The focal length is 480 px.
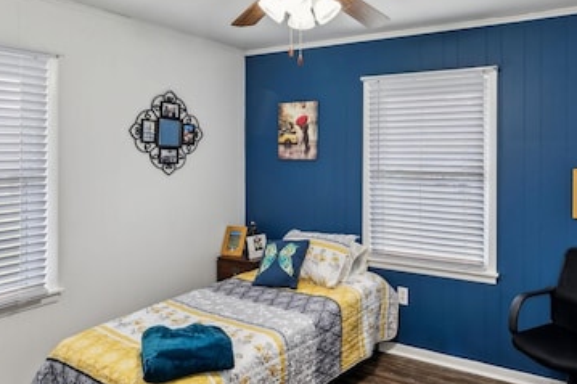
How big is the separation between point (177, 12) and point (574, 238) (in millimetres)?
3002

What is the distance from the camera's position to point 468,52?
319 centimetres

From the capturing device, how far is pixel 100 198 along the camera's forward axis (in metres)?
3.46

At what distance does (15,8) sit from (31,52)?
25cm

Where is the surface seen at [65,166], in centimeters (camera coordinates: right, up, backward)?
(-136, 17, -326)

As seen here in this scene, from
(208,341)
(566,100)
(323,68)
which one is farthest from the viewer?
(323,68)

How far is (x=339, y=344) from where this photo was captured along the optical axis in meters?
3.03

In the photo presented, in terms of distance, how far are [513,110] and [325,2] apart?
172 cm

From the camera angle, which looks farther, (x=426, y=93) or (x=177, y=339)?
(x=426, y=93)

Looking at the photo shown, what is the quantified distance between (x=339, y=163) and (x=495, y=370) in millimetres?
1924

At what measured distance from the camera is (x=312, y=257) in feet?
11.5

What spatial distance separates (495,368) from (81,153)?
3129 millimetres

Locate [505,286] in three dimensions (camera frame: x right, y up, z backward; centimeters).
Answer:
(150, -65, -313)

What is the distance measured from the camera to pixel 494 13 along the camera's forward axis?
2944 mm

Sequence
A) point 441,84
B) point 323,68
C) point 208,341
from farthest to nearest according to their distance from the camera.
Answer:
point 323,68
point 441,84
point 208,341

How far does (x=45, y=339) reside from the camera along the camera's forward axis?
3.23m

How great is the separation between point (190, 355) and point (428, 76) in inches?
94.7

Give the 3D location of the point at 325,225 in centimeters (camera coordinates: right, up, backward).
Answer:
(33, -28, -402)

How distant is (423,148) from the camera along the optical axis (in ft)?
11.3

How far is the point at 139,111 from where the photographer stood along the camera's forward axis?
3626 millimetres

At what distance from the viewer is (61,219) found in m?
3.26

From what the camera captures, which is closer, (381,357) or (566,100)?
(566,100)

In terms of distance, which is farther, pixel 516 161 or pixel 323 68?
pixel 323 68
